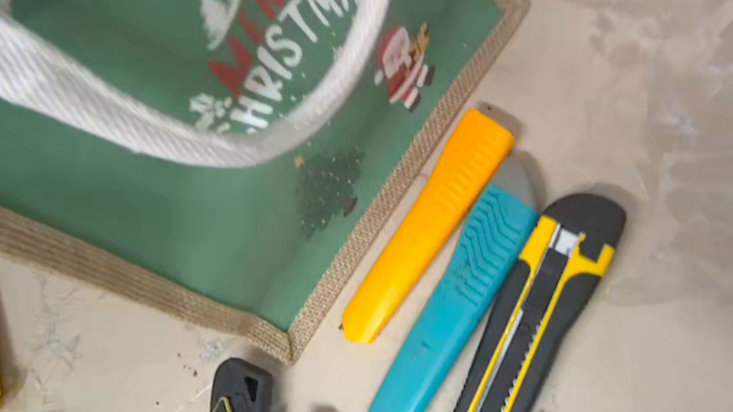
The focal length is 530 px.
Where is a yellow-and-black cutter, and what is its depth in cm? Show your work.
Location: (559, 269)
Opposite edges: (481, 339), (546, 374)
Size in the image = √((546 − 481)² + (374 − 339)²) = 74 px
Actual size ≈ 3.3 cm
Distance = focal length × actual size ÷ size in the image = 530 × 3.3 ÷ 74 = 23.6 cm
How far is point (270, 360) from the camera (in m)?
0.317
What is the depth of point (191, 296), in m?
0.252
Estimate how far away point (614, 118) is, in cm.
29.6
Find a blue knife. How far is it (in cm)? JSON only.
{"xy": [501, 220], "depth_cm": 28.1}
